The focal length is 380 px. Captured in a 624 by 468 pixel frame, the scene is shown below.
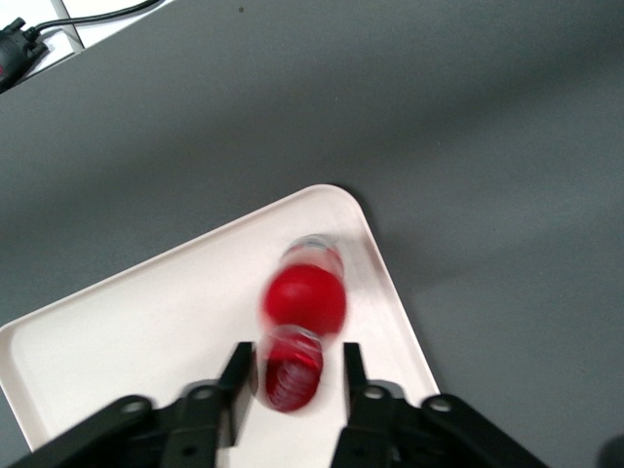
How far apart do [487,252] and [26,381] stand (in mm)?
427

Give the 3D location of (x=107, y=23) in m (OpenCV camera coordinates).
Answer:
(-0.197, -0.199, 0.351)

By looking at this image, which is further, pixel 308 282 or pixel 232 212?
pixel 232 212

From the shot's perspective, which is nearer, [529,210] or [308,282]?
[308,282]

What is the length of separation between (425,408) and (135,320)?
0.982ft

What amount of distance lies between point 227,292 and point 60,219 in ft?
0.54

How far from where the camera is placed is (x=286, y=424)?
0.32m

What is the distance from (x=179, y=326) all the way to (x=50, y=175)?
0.18 m

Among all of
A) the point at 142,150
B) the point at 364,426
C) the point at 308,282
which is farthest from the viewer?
the point at 142,150

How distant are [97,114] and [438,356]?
35.5 cm

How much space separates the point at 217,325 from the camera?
32.4 cm

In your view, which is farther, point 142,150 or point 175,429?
point 142,150

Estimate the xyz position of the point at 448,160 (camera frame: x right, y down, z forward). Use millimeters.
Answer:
(106, -59, 299)

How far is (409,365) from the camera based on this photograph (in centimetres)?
31.0

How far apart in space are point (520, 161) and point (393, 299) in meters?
0.15

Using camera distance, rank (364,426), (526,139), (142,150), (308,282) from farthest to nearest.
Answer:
(142,150), (526,139), (308,282), (364,426)

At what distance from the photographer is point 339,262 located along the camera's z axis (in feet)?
0.86

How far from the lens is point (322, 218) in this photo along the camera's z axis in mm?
310

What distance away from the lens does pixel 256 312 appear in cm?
32.0

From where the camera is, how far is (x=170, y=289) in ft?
1.07

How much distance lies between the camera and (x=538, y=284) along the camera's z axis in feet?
0.98

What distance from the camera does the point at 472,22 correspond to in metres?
0.29

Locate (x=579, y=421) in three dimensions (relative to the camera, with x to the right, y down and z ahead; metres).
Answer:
(0.216, 0.154, 0.306)
